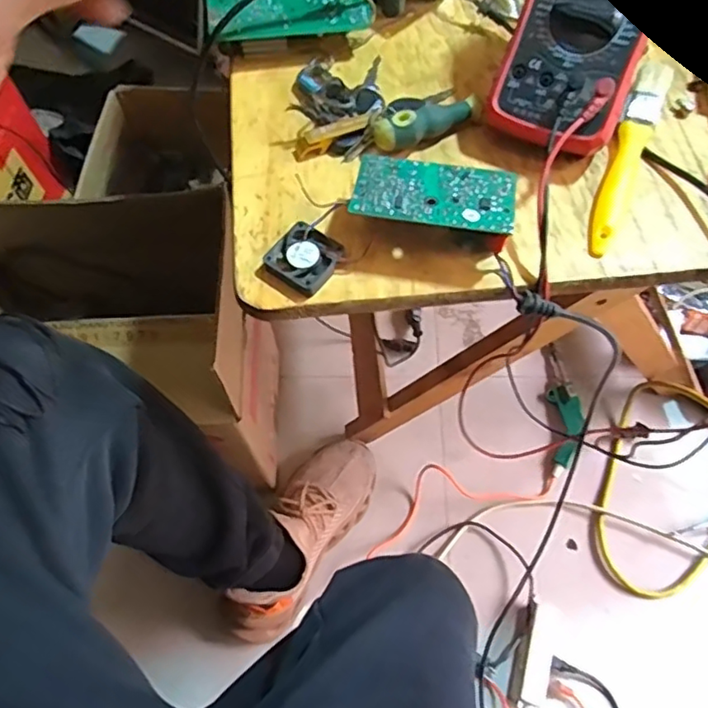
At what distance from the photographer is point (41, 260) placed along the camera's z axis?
73.9 cm

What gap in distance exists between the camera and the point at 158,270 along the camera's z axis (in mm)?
721

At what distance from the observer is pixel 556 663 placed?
2.408 feet

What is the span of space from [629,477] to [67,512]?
0.75 meters

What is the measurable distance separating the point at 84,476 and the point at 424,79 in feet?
1.31

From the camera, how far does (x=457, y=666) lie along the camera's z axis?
1.516ft

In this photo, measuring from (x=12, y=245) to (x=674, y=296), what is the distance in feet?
3.04

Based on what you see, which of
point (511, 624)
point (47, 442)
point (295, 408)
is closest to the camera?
point (47, 442)

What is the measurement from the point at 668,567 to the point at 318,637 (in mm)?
551

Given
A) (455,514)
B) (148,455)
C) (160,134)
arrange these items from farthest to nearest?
(160,134)
(455,514)
(148,455)

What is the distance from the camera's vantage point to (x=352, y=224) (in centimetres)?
40.4

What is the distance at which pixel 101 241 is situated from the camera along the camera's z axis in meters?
0.68

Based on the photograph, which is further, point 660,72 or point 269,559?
point 269,559

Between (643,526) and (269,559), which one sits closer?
(269,559)

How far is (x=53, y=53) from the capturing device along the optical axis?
126.7 centimetres

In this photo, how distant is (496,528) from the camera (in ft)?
2.73

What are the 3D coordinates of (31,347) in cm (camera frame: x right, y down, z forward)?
(-23.4, -0.5, 43.4)

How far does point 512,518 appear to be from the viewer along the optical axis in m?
0.83

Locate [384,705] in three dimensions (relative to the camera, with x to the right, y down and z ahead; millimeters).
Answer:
(21, 247, 418)

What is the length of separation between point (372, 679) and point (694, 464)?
0.64 metres

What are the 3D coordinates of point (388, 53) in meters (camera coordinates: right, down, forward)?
(0.027, -0.239, 0.478)

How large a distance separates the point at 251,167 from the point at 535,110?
0.20 meters

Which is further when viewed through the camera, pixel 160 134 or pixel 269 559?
pixel 160 134
